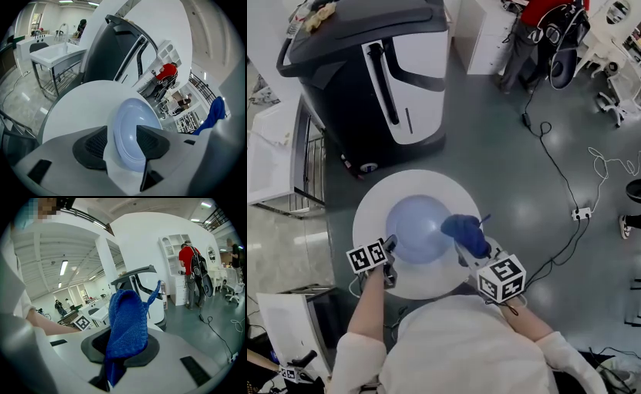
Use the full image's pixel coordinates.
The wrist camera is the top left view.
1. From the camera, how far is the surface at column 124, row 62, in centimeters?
I'd estimate 54.4 cm.
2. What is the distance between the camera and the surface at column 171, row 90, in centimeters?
It's about 255.0 cm away.
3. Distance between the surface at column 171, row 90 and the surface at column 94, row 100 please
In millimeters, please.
They're about 3653 mm apart.
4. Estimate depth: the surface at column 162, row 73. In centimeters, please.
Estimated at 124.4 cm.
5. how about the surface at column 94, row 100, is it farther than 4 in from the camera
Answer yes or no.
Yes.
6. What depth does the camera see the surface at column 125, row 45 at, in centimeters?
41.8 cm.
